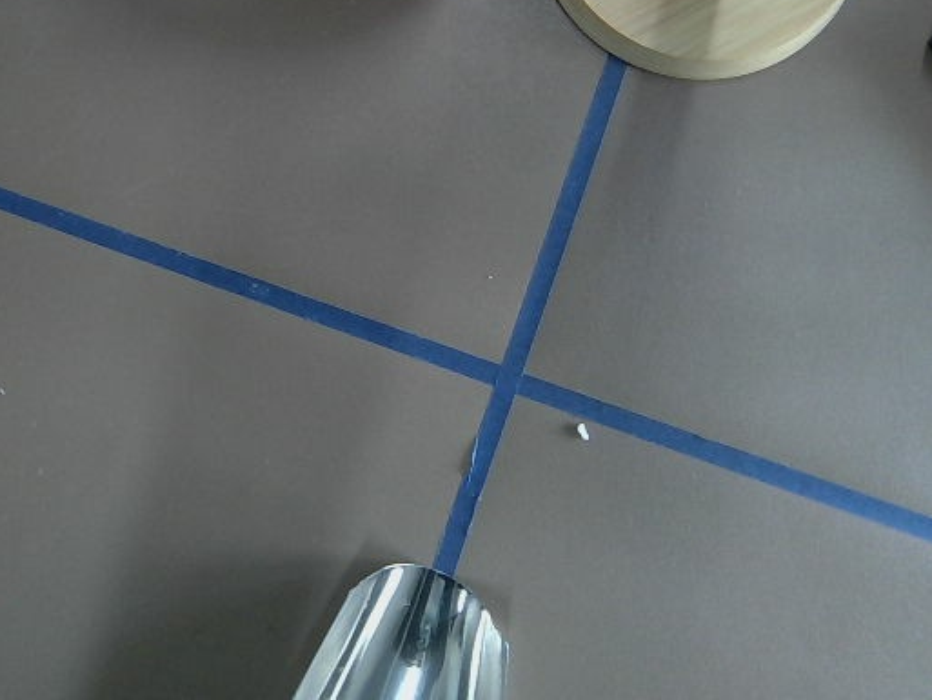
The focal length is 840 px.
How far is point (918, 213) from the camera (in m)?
0.382
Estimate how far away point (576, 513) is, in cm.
37.1
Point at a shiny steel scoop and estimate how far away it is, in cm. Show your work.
Pixel: (413, 635)
Opposite edges: (329, 631), (498, 631)
Span in pixels = 498 - 329 = 169 px
Real span ~ 7.3 cm
Depth = focal length * real span / span in pixels = 840 * 7.3 / 169 = 36.3 cm
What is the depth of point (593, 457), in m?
0.374
